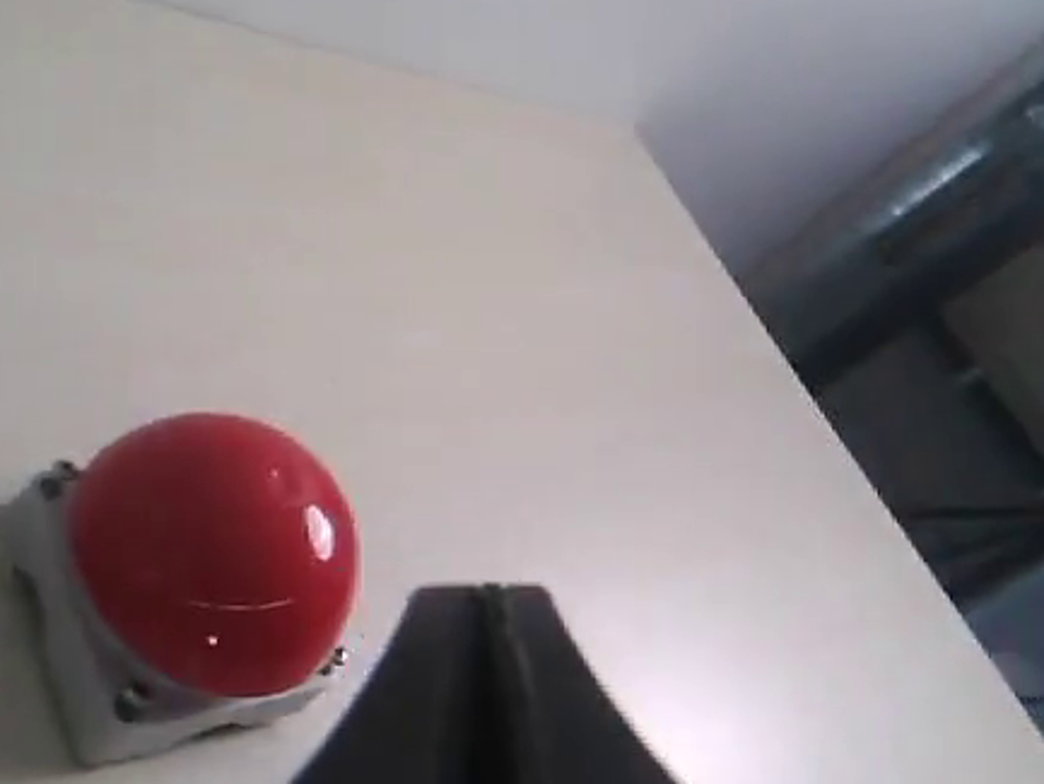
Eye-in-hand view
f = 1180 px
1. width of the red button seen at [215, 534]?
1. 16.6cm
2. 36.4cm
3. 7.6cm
3. 7.6cm
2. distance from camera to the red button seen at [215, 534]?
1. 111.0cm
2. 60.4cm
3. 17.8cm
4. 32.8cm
4. 32.8cm
